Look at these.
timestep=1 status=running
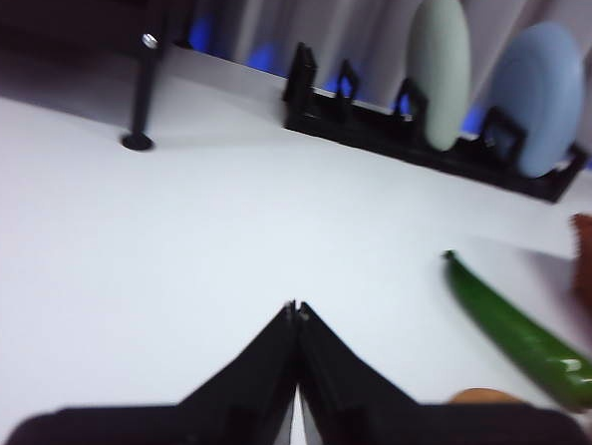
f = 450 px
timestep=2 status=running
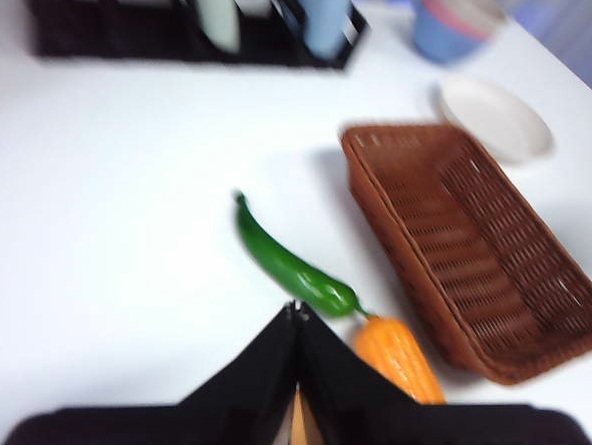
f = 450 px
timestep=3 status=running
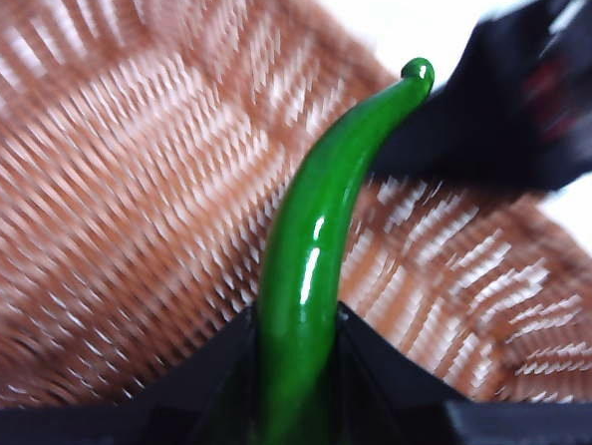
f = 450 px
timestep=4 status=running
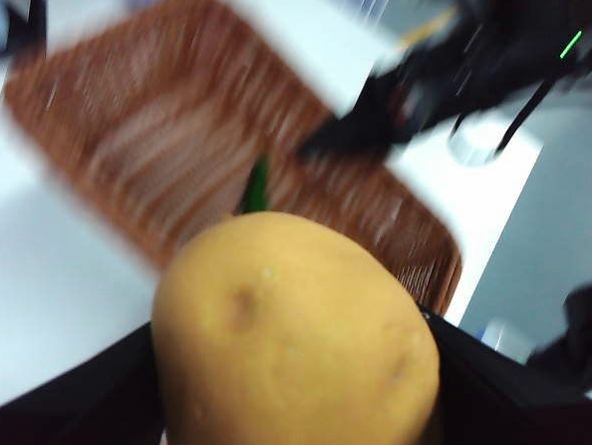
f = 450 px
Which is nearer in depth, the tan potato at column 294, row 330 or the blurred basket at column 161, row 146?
the tan potato
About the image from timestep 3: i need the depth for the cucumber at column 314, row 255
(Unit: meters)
0.108 metres
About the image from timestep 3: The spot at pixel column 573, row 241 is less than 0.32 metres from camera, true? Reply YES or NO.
YES
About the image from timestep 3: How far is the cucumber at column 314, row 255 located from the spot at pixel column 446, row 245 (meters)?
0.133 metres
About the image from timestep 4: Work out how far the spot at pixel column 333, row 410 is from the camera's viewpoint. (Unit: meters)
0.079 metres
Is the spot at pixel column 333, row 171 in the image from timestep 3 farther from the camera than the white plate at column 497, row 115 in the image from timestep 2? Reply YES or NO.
NO
